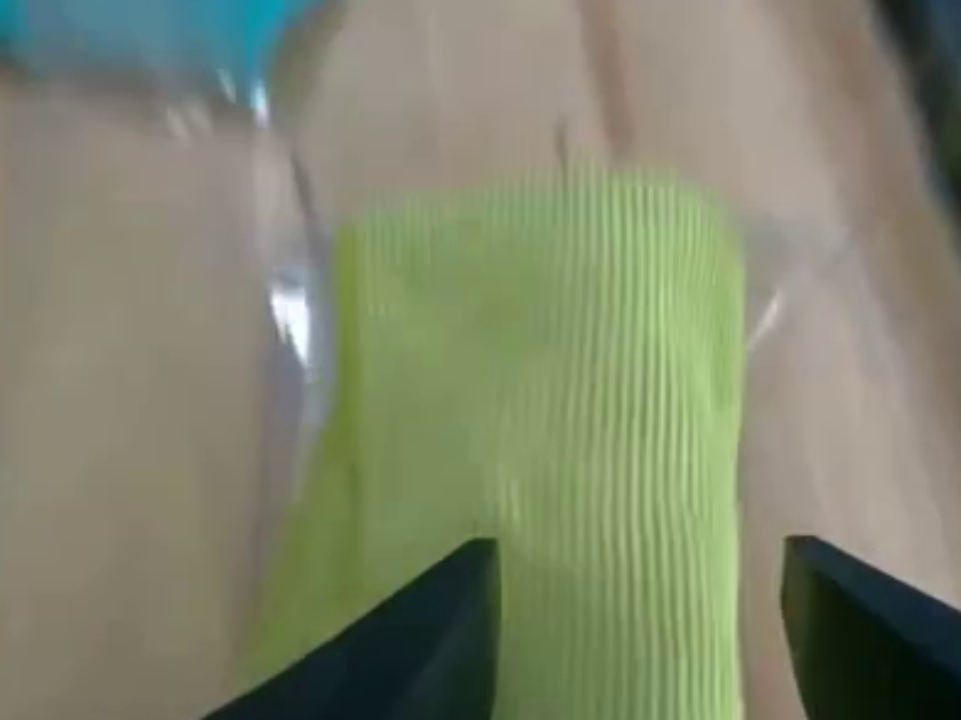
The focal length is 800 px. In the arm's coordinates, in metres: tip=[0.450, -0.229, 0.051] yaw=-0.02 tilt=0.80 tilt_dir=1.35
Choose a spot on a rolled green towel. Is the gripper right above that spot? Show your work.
Rolled green towel: pixel (539, 433)
Going straight down, the gripper lands at: (634, 577)
Offset right in the image ≈ -0.013 m
Offset up in the image ≈ 0.022 m
Image right, in the arm's axes = (cos(yaw), sin(yaw)) = (cos(-0.02), sin(-0.02)) = (1.000, -0.020)
Image up, in the arm's axes = (-sin(yaw), cos(yaw)) = (0.020, 1.000)
Move = offset right * image right + offset up * image up = -0.013 * (1.000, -0.020) + 0.022 * (0.020, 1.000) = (-0.013, 0.022) m
New position = tip + move = (0.450, -0.229) + (-0.013, 0.022) = (0.437, -0.207) m
Length of the move = sqrt((-0.013)^2 + 0.022^2) = 0.026 m
Lined up (within 0.02 m)? 0.026 >= 0.02, so no
